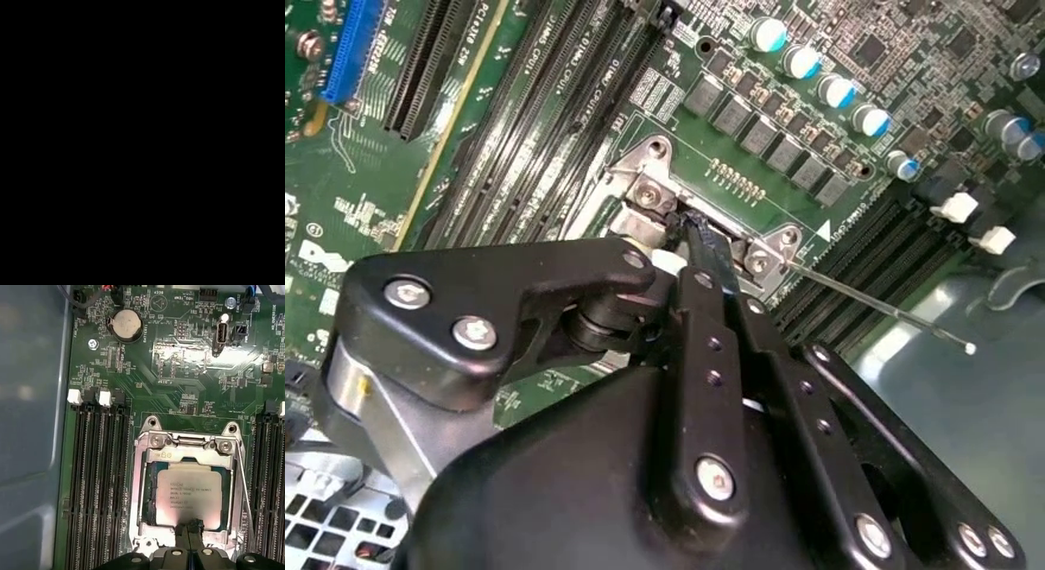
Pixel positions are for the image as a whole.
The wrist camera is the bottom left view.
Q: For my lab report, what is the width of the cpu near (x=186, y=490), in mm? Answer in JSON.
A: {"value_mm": 44}
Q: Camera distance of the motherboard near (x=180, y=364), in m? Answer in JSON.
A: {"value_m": 0.172}
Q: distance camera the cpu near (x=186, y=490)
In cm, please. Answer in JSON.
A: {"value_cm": 16.2}
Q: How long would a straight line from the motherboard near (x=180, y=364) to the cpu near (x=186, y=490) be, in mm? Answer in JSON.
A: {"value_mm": 87}
